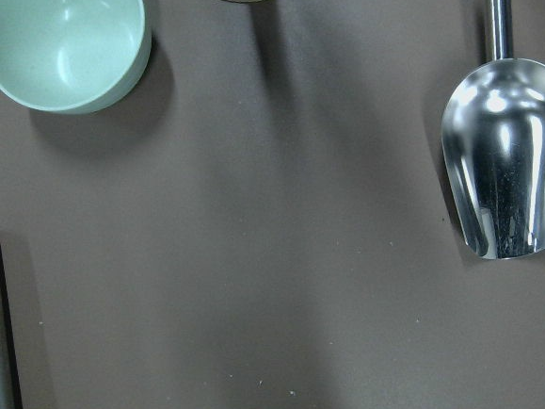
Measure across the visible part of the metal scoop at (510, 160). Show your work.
Real size ≈ 17.7 cm
Endpoints: (510, 15), (510, 257)
Apparent size = 257 − 15 = 242 px
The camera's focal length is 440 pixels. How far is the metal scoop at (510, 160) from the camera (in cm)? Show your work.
Distance from the camera = focal length × real size / apparent size = 440 × 17.7 / 242 = 32.2 cm
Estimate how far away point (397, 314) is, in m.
0.34
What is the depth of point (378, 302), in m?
0.35
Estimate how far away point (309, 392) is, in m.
0.34
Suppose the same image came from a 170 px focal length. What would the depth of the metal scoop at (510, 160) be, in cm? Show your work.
Distance from the camera = focal length × real size / apparent size = 170 × 17.7 / 242 = 12.4 cm
